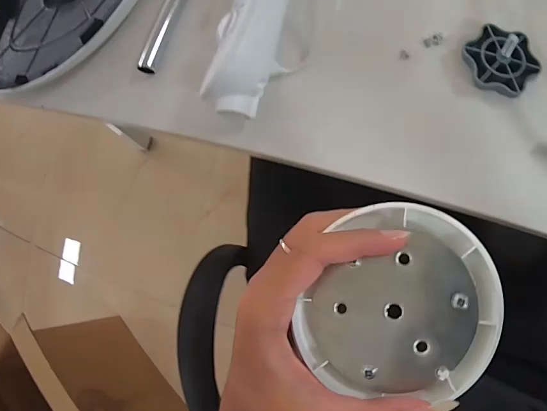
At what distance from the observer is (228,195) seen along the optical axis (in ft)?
4.07

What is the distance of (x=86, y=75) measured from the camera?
0.47m

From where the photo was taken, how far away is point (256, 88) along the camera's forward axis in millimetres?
340

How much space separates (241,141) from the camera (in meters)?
0.38

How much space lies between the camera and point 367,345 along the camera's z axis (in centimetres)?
18.1

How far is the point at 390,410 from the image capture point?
0.499 ft

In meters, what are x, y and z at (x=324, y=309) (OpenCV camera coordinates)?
(0.025, 0.052, 0.192)

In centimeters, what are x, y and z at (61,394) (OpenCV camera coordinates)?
(-49.7, 39.4, 70.6)

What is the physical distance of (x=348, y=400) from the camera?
6.45 inches

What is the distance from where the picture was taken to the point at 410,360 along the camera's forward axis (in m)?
0.17

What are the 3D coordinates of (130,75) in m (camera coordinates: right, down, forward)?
(-0.178, -0.156, 0.437)

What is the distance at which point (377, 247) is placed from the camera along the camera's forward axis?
0.570 ft
